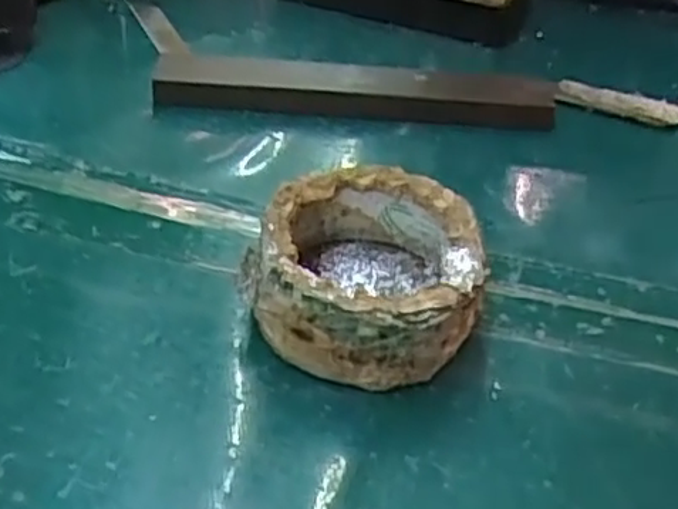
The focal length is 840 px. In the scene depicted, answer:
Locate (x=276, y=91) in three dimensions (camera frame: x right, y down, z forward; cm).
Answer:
(-3.2, -8.4, 43.2)

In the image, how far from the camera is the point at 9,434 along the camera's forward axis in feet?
0.908

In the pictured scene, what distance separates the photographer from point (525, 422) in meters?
0.300

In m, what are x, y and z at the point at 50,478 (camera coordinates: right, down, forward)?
(-0.093, 0.072, 0.267)

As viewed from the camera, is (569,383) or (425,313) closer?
(425,313)

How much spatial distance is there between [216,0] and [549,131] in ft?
0.748

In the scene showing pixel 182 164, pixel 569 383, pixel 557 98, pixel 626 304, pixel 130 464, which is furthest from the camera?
pixel 557 98

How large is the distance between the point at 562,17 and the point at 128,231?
13.46 inches

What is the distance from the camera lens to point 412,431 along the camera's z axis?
0.294 m

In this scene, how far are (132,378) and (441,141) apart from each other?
211 mm

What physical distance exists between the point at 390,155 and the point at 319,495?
7.86 inches

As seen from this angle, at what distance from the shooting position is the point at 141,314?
32.2 centimetres

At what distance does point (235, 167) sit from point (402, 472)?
17.9cm

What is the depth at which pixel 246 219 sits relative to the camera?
1.213ft

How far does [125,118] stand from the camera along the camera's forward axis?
0.425 m

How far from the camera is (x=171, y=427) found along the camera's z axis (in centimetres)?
28.5

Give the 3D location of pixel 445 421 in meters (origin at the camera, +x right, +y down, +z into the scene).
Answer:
(0.038, 0.059, 0.299)

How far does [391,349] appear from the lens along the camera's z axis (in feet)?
0.966

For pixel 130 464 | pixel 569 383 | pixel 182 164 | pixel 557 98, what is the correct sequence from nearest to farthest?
pixel 130 464, pixel 569 383, pixel 182 164, pixel 557 98

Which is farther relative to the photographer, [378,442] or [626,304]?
[626,304]

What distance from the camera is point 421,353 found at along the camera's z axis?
0.976 feet

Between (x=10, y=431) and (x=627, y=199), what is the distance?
0.295 meters

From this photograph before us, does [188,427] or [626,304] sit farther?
[626,304]
